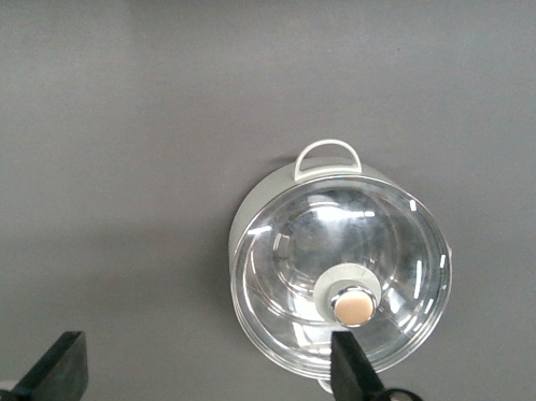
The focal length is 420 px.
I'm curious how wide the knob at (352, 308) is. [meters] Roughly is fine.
0.04 m
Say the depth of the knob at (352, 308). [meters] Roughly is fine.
That's 0.40 m.
